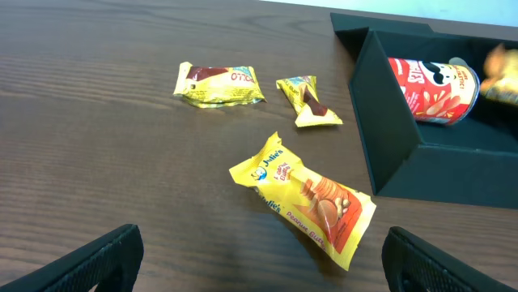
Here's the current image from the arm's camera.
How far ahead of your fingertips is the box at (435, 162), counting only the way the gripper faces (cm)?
10.9 centimeters
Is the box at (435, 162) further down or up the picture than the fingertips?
up
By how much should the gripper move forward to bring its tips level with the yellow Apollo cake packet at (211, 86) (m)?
0.227 meters
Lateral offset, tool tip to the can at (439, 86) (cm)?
18.6 centimeters to the right
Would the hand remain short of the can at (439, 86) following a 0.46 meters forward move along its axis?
no
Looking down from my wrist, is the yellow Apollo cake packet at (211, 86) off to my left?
yes
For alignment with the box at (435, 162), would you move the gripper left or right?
right
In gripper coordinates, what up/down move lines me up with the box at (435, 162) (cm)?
3.0 centimeters down
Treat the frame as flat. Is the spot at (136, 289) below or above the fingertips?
below
